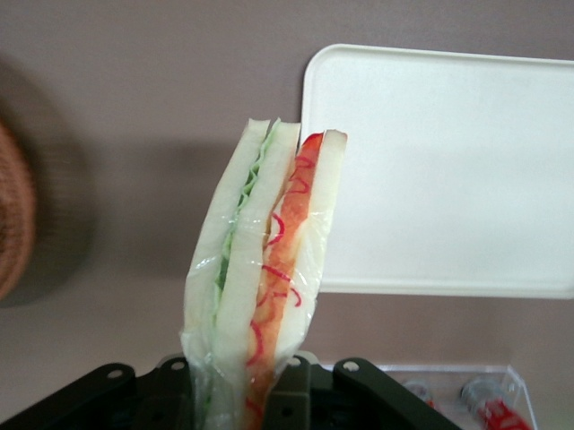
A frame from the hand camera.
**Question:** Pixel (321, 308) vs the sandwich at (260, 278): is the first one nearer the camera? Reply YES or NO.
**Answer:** NO

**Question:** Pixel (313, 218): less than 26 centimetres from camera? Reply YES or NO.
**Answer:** YES

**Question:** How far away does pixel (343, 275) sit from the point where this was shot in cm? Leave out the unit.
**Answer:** 42.6

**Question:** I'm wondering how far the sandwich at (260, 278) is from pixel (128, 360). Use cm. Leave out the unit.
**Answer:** 42.8

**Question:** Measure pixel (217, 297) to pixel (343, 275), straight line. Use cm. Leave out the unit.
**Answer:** 32.3

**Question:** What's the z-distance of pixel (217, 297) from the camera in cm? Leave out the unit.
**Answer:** 11.9

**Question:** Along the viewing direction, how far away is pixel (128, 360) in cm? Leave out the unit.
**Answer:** 45.6

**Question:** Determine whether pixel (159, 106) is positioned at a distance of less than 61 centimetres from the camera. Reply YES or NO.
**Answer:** YES

